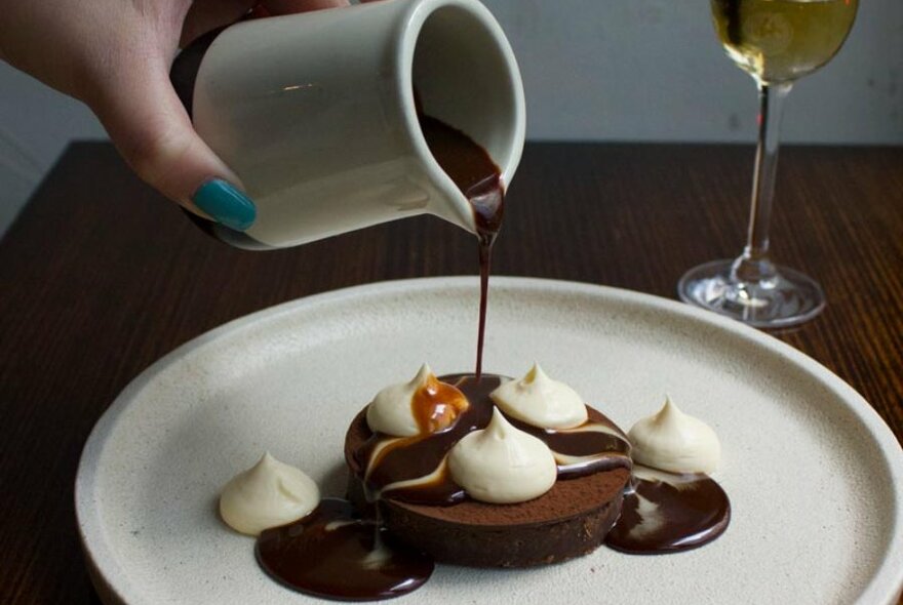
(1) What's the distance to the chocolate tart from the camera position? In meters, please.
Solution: 0.591 m
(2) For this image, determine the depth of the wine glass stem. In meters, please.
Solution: 0.808 m
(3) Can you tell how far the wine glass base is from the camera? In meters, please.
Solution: 0.803 m
